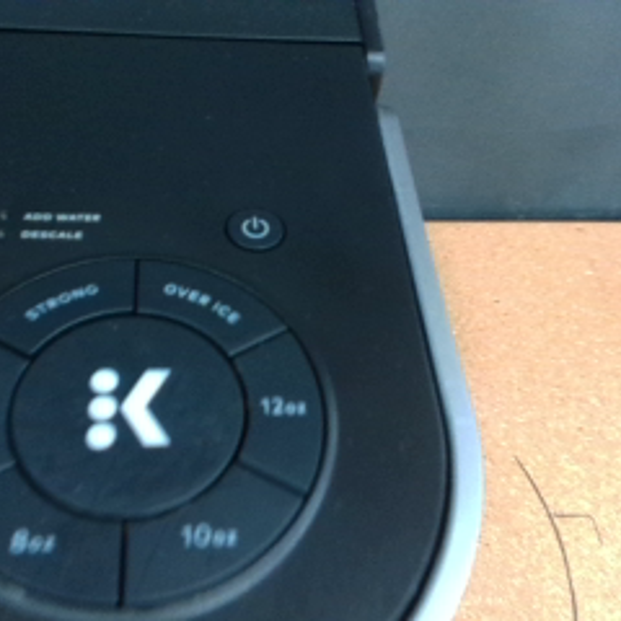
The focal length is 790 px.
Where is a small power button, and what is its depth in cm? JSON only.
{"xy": [254, 228], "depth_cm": 15.9}
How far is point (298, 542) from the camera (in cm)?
12.2
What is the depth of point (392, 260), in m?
0.158
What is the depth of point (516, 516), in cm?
45.6
